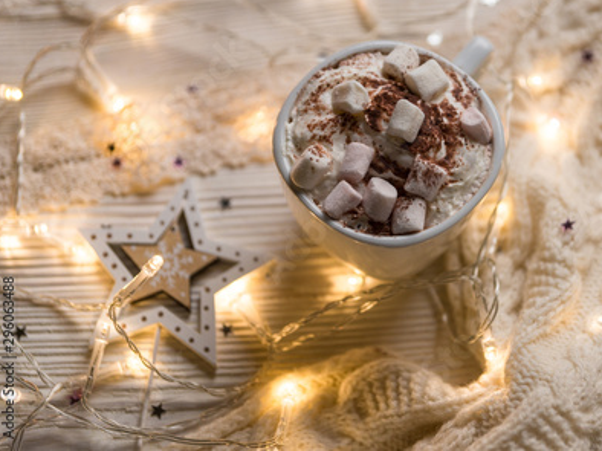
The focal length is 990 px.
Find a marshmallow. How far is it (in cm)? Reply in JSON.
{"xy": [425, 179], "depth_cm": 38.4}
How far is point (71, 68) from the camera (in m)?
0.494
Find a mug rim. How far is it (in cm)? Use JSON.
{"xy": [388, 239], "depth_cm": 38.6}
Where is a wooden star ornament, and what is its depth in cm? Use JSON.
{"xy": [176, 274], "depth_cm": 45.3}
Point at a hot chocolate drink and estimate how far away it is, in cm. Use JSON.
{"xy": [388, 141], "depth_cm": 39.3}
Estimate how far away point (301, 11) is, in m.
0.516
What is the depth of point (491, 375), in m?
0.438
